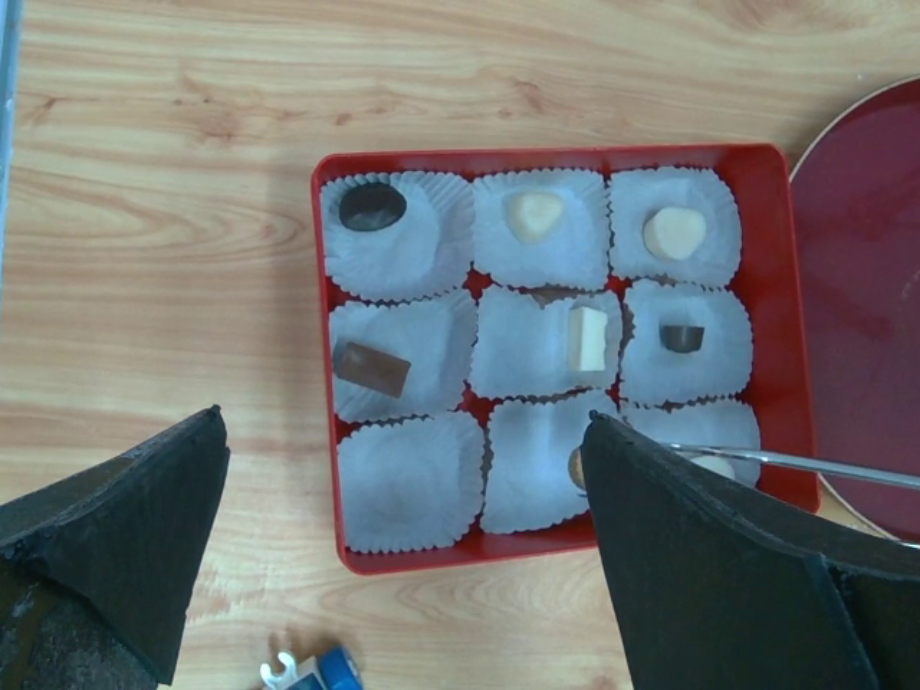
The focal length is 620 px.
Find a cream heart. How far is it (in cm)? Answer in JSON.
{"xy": [534, 216], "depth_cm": 34.9}
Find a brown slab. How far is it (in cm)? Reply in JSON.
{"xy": [371, 368], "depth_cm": 33.6}
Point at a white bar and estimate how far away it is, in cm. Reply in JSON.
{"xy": [585, 338], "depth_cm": 34.4}
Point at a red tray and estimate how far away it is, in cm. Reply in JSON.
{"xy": [779, 308], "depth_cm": 34.0}
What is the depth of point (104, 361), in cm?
33.4
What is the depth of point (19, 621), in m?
0.07
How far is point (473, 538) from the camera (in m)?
0.33
